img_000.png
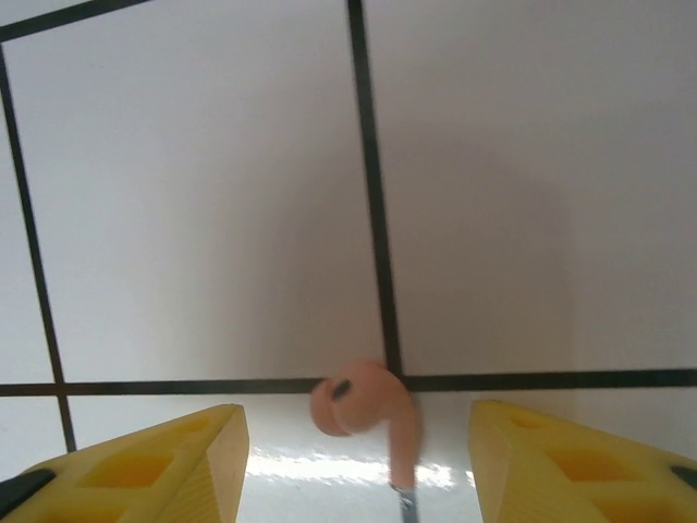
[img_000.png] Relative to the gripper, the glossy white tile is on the left.
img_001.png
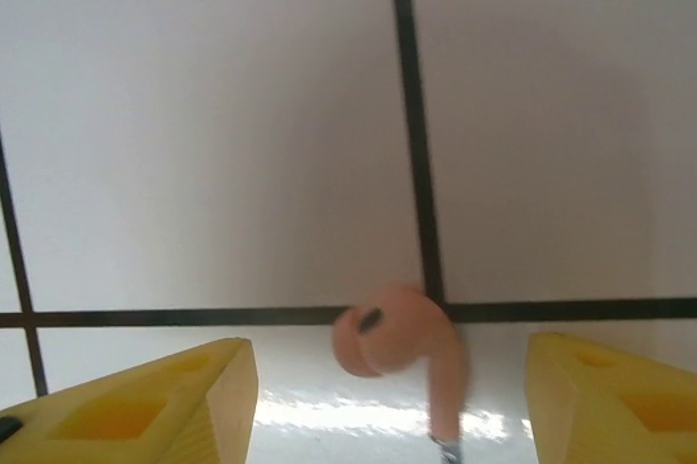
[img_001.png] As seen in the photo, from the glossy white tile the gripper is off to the right.
